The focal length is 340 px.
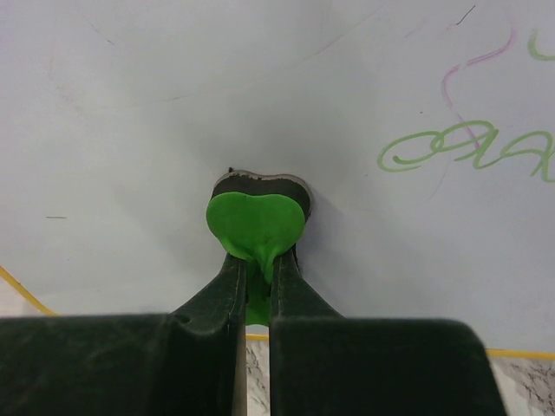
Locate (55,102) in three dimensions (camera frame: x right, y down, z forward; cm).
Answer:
(-8.0, -3.8, 12.0)

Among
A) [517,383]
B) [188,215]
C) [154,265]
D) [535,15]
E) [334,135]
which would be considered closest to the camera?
[535,15]

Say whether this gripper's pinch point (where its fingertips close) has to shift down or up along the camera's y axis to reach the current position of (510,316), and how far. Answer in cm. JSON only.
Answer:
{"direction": "down", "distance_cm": 3.2}

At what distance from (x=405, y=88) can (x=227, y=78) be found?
53mm

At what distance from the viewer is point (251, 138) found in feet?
0.39

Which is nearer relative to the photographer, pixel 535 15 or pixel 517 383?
pixel 535 15

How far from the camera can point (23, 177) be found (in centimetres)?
14.9

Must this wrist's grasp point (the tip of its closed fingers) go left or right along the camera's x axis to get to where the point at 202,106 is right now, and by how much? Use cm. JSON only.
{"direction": "left", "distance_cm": 1.9}

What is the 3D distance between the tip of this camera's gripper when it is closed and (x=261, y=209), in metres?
0.04

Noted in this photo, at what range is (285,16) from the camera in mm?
90

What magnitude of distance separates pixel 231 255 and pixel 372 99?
0.07 meters

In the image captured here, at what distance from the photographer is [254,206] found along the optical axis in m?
0.12

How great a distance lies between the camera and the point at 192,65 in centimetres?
10.3

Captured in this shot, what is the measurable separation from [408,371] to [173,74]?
0.10 m

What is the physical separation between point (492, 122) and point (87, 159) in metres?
0.14

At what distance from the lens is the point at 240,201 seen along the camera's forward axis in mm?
117

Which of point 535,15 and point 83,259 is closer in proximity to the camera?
point 535,15

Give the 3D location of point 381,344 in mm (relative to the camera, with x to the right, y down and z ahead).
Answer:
(9, 12, 30)

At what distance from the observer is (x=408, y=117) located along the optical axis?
4.08 inches

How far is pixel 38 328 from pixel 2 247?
20.7 centimetres

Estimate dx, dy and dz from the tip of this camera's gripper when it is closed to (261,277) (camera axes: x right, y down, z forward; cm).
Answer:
(0.1, 0.0, -4.8)

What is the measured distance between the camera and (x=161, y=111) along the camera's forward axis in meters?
0.12

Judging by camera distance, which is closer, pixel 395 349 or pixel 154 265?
pixel 395 349

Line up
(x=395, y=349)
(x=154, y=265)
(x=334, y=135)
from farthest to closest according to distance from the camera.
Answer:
(x=154, y=265)
(x=334, y=135)
(x=395, y=349)

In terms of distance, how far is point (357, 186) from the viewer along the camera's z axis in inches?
4.91

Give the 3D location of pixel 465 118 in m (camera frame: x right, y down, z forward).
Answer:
(0.055, -0.027, 0.101)
